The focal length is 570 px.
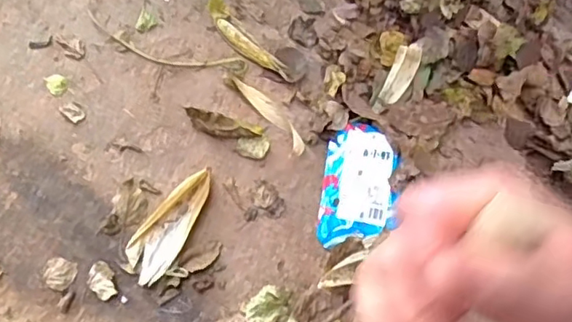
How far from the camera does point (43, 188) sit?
98.3 cm

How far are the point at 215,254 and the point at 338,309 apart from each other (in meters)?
0.222

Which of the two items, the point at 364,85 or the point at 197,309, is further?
the point at 364,85

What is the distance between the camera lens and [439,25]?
1.051 m

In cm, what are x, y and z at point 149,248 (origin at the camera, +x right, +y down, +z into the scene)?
(-22.5, 14.3, 94.6)

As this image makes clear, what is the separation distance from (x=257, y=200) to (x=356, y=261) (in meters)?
0.195

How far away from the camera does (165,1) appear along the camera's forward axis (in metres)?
1.105

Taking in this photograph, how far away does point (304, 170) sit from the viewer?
1.013 meters

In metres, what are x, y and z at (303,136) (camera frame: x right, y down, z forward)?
(0.032, -0.043, 1.020)

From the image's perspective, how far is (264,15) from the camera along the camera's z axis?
1.094 meters

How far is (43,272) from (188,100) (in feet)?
1.237

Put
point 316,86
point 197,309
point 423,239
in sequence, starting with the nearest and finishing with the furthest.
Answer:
1. point 423,239
2. point 197,309
3. point 316,86

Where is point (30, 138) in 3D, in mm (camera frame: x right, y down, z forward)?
(-447, -39, 1005)

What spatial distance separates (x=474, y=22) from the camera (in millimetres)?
1065

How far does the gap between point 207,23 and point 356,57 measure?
291 millimetres

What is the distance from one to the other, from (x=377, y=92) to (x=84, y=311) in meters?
0.624

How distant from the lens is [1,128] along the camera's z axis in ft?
3.298

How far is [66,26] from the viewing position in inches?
42.37

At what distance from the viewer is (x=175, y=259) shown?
926 millimetres

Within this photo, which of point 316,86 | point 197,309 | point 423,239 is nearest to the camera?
point 423,239

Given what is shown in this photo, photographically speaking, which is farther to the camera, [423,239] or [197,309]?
[197,309]

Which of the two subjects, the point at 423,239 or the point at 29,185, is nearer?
the point at 423,239

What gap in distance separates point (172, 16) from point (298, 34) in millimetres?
244
